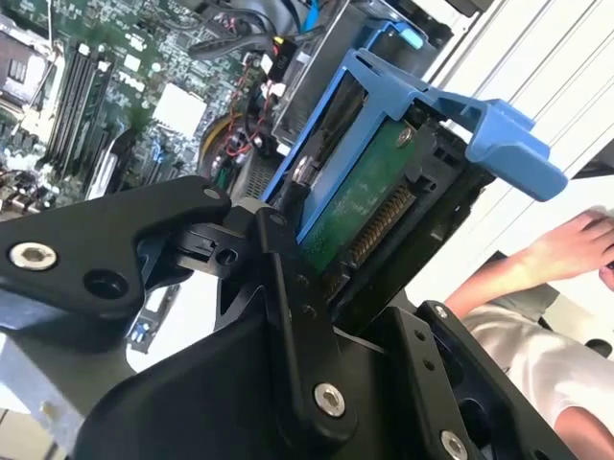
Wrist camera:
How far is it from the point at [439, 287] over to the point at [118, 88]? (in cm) around 49.1 centimetres
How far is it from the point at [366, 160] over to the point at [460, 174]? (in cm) around 3.3 centimetres
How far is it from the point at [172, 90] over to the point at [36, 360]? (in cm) around 38.1 centimetres
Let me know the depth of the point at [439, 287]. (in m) around 0.564 metres
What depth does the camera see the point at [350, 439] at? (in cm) around 6.2 centimetres
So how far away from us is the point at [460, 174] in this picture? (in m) around 0.092 metres
